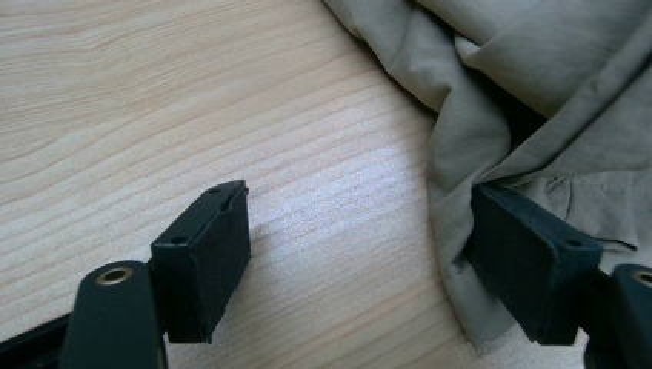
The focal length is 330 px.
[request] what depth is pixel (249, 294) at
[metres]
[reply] 0.100 m.
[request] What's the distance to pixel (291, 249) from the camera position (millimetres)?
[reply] 107 mm.
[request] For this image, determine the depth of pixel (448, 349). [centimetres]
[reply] 9.4 cm.
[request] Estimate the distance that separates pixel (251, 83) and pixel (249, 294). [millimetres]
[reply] 87 mm.
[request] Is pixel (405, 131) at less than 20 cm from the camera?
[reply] Yes.
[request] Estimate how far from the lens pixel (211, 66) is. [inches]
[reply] 5.8 in.
